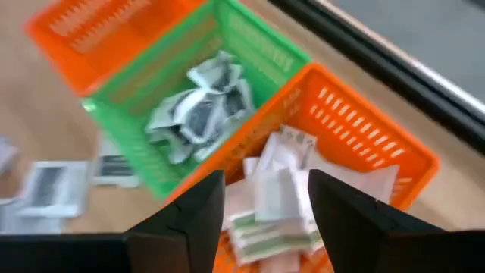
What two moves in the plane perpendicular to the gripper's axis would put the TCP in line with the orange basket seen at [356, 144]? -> It's 8.1 centimetres right and 2.3 centimetres down in the gripper's frame.
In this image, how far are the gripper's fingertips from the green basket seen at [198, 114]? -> Around 13.2 centimetres, I'd say.
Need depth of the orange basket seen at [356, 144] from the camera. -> I'd say 20.6 centimetres.
